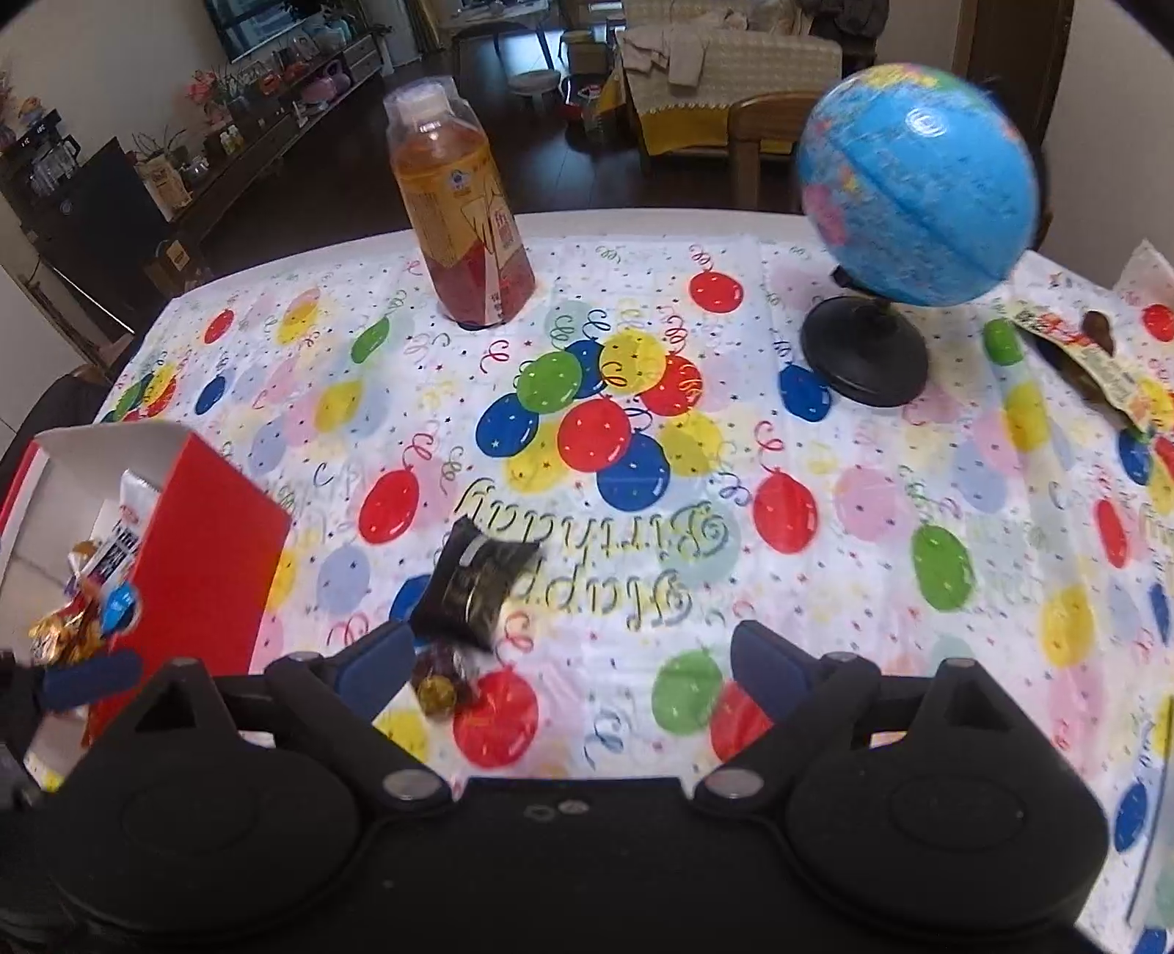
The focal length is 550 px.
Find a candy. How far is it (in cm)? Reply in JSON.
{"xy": [441, 687], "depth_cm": 24.9}
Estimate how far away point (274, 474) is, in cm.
36.0
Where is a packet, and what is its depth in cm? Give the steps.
Position in the image: (478, 588)
Edge pixels: (447, 642), (496, 538)
Size in the image = sqrt((496 - 447)^2 + (642 - 538)^2) = 115 px
True size ≈ 5.9 cm
Depth = focal length * true size / size in the image = 550 * 5.9 / 115 = 28.2 cm
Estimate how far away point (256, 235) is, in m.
2.051
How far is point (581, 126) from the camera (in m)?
2.040
